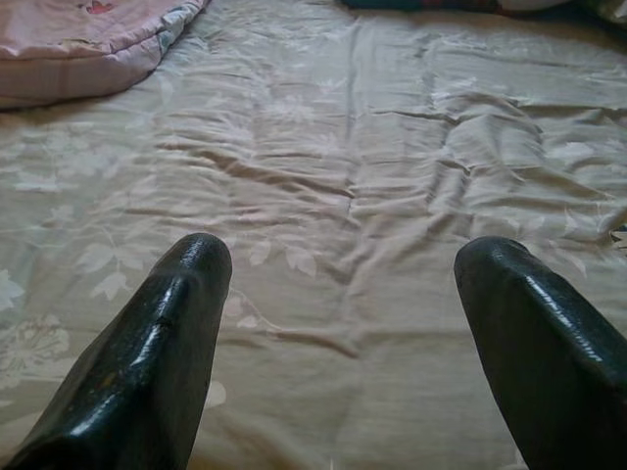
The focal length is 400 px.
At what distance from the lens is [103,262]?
372mm

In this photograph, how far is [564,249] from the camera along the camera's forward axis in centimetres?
41.7

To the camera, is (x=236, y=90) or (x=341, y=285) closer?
(x=341, y=285)

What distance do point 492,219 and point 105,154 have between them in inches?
18.75

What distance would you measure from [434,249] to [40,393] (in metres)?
0.362

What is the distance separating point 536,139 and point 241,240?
47.5 cm

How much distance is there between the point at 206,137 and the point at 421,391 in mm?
413

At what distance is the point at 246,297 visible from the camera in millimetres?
354

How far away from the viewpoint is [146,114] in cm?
57.1

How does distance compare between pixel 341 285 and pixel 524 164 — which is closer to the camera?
pixel 341 285

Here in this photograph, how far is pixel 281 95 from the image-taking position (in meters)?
0.634

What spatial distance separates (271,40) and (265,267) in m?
0.593

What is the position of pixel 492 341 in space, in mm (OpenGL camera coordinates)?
(39, -23, -84)

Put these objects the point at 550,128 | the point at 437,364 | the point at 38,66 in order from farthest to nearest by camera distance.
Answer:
the point at 550,128 → the point at 38,66 → the point at 437,364

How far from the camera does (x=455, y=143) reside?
0.560 meters

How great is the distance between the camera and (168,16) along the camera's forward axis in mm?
723

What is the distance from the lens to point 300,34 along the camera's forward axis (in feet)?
2.696

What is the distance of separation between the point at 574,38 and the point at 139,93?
92.2 centimetres

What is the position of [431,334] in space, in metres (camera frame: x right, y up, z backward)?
(0.104, -0.085, -0.338)

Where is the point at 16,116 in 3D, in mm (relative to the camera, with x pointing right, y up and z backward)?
(-399, 163, -532)

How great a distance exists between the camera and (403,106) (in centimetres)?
62.9

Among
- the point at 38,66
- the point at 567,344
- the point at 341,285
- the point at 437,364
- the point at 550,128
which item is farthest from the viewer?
the point at 550,128
